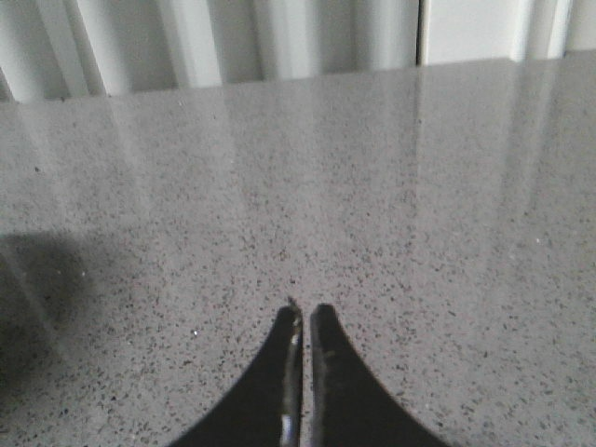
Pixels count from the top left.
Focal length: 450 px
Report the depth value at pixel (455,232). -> 30.1 cm
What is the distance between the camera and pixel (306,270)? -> 28.1 cm
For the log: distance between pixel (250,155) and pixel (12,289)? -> 21.9 cm
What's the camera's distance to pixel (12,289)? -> 29.0 cm
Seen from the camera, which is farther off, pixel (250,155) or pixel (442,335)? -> pixel (250,155)
